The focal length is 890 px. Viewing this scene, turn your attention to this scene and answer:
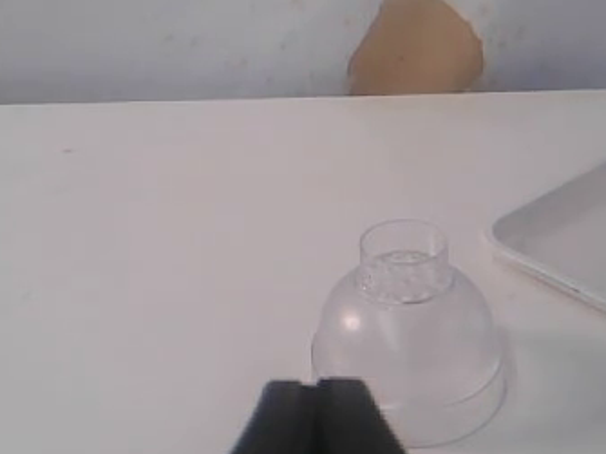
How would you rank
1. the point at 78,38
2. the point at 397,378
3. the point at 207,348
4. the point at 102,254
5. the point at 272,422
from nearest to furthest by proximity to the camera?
the point at 272,422 < the point at 397,378 < the point at 207,348 < the point at 102,254 < the point at 78,38

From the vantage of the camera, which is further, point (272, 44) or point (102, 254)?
point (272, 44)

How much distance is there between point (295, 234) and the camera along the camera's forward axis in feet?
1.809

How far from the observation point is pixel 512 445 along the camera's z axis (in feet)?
1.261

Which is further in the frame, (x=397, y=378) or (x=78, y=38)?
(x=78, y=38)

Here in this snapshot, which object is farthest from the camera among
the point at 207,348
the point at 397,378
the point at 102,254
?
the point at 102,254

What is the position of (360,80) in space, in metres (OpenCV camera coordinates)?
(0.050, -0.127, 0.768)

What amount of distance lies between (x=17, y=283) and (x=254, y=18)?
0.330 metres

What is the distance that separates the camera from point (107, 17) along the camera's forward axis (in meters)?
0.753

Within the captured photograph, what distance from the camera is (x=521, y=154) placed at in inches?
24.75

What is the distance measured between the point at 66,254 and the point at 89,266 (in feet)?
0.079

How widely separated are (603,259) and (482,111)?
0.761 feet

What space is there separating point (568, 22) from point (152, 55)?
35.2 centimetres

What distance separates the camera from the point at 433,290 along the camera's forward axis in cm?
38.4

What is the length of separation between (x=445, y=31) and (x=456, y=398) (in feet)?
1.404

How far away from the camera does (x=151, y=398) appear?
42.5 cm

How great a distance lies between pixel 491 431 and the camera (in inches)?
15.46

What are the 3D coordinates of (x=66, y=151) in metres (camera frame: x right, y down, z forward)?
(-0.182, -0.059, 0.683)

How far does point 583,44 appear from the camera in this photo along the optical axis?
29.08 inches

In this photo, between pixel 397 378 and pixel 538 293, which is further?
pixel 538 293

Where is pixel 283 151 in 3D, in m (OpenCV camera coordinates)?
(-0.015, -0.057, 0.663)

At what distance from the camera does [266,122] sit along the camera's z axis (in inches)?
28.10

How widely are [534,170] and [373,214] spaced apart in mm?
121
